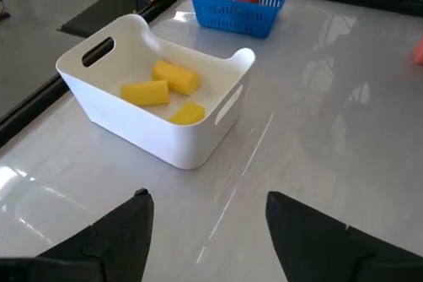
Give me the range from the camera to the white bin at <129, 123>. Use a full sentence.
By my estimate, the white bin at <129, 123> is 30.0cm from the camera.
How long is the white bin at <129, 123> from one end to the other? Use a full sentence.
The longest visible dimension of the white bin at <129, 123> is 22.2cm.
